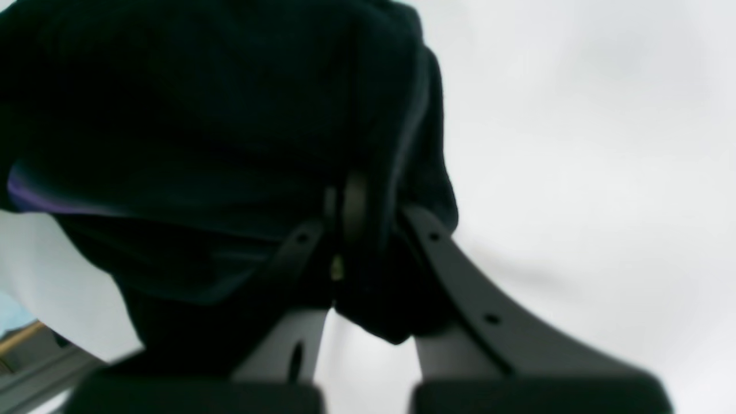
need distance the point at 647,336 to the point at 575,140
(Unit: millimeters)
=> Looks like 123 millimeters.
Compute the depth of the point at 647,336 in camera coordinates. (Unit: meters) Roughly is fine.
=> 0.18 meters.
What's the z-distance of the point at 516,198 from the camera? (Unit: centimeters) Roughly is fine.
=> That's 19 centimeters.
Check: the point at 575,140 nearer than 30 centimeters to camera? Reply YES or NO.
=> YES
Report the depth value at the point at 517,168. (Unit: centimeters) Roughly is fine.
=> About 19 centimeters from the camera.
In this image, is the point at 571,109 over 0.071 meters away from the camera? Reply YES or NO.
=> YES
